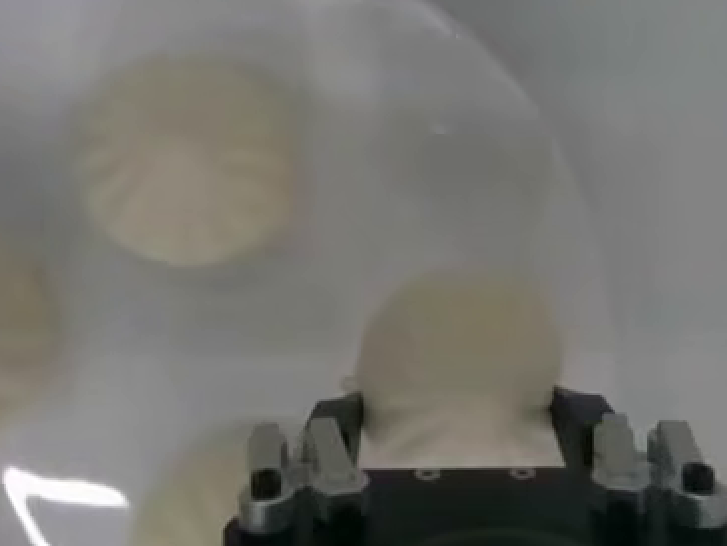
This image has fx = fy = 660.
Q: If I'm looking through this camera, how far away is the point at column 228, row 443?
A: 10.6 inches.
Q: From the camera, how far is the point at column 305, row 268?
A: 10.3 inches.
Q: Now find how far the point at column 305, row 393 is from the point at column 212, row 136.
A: 4.2 inches.
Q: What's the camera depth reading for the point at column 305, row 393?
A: 10.7 inches.
